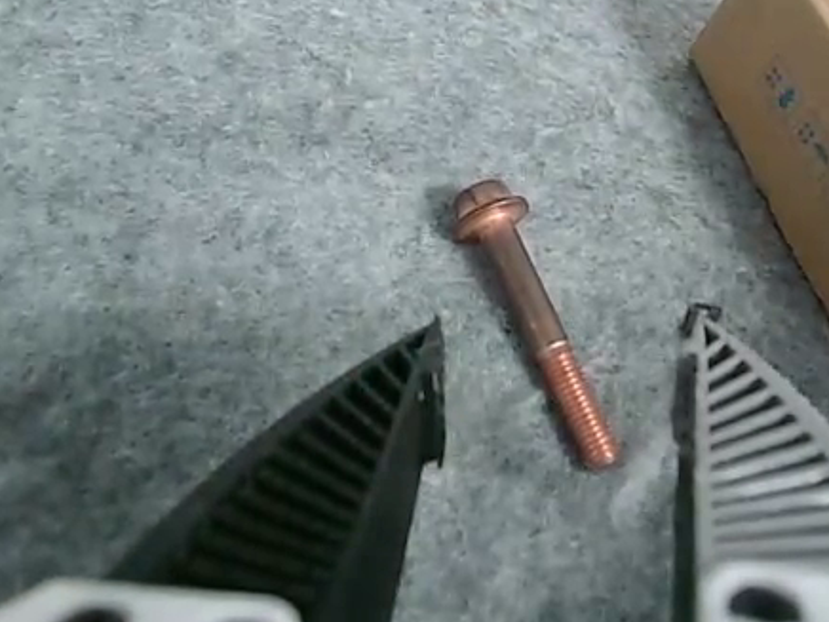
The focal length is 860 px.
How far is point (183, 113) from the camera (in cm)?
23.2
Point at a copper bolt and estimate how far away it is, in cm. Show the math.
Pixel: (537, 324)
Edge pixels: (476, 182), (583, 465)
Apparent span = sqrt((583 - 476)**2 + (465 - 182)**2) = 303 px
Physical span ~ 7.7 cm
Depth = focal length * physical span / apparent span = 860 * 7.7 / 303 = 21.9 cm
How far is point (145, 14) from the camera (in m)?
0.250
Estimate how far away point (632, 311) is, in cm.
24.0
